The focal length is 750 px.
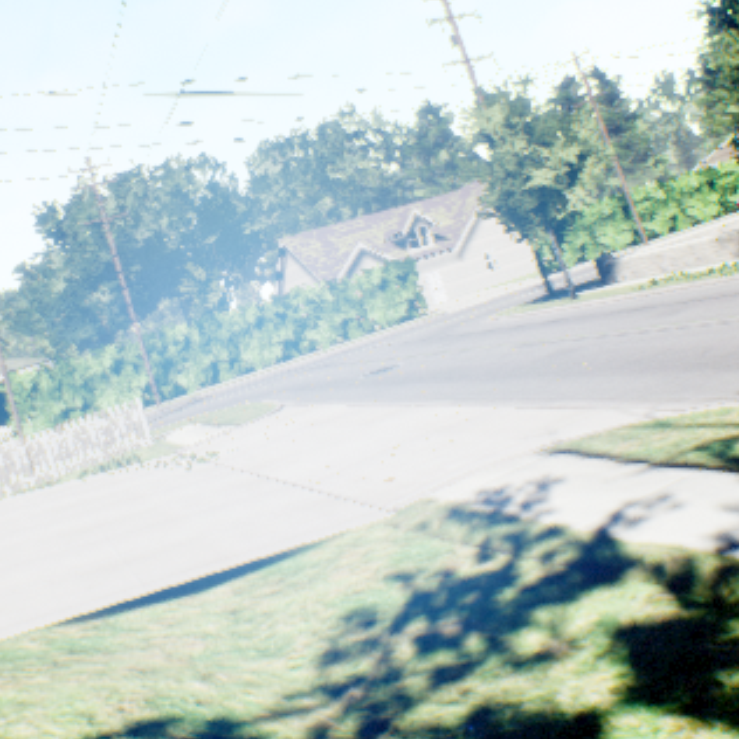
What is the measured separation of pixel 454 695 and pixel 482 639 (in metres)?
0.59

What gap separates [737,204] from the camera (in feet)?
159

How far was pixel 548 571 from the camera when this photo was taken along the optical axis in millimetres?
5664

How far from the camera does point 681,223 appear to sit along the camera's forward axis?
5034 cm

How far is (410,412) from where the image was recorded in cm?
1302

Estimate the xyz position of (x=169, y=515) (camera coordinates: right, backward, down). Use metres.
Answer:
(-2.65, -9.85, 1.86)

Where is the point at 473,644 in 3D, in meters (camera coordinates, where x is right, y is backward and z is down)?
(0.54, -4.92, 1.56)

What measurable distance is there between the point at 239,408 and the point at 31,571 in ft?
44.1

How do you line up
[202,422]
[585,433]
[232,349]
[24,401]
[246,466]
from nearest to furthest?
[585,433], [246,466], [202,422], [24,401], [232,349]

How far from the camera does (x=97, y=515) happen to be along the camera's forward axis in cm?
1087

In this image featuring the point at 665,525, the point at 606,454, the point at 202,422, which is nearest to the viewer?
the point at 665,525

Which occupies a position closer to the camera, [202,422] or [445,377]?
[445,377]

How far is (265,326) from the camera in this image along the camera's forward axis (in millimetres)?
37456

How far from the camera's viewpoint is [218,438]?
666 inches

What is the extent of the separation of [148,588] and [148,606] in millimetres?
150

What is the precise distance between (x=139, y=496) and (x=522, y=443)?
608cm

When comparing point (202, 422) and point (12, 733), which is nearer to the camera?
point (12, 733)

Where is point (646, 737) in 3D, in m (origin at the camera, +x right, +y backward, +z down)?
(1.10, -3.75, 1.50)

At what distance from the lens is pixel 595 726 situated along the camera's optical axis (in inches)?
154

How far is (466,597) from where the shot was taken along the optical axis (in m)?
5.58

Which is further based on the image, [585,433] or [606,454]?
[585,433]

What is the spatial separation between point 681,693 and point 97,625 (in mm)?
4351

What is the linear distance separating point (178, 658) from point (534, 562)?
255 centimetres
